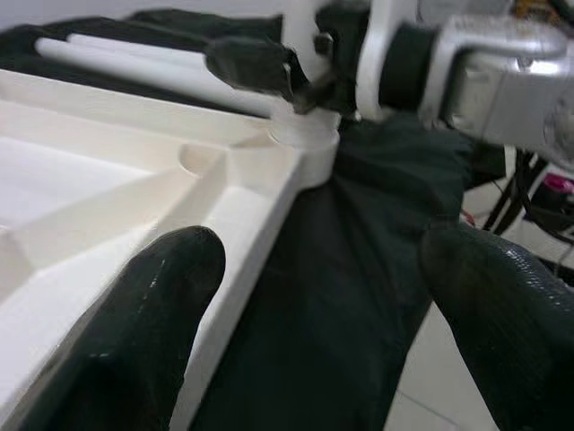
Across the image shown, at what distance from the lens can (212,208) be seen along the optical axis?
0.799 ft

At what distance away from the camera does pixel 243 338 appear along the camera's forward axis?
19.8cm

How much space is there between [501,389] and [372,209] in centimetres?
24.0

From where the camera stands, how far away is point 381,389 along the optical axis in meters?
0.182

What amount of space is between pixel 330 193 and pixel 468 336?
24.3cm

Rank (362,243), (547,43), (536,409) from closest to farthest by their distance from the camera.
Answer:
1. (536,409)
2. (547,43)
3. (362,243)

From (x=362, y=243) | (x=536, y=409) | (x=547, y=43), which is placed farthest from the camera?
(x=362, y=243)

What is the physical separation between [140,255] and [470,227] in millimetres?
76

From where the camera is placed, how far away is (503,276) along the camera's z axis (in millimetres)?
69

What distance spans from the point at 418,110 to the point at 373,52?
0.041 m

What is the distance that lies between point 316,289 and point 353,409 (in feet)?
0.237

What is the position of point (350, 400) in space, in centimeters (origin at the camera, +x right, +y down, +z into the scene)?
(2.8, 9.1, 17.6)

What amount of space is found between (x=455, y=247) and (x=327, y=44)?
6.12 inches

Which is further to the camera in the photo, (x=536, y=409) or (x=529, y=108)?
(x=529, y=108)

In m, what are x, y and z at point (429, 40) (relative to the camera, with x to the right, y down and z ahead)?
(0.069, -0.087, 0.181)

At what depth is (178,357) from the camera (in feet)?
0.235

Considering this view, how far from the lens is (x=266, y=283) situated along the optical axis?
228 millimetres

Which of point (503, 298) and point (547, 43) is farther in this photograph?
point (547, 43)

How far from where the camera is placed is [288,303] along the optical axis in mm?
215

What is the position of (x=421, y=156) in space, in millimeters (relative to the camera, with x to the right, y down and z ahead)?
(139, -62, 389)

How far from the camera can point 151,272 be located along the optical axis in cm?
6.9

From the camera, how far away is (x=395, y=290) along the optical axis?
23.2 centimetres

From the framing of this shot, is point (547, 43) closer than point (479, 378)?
No
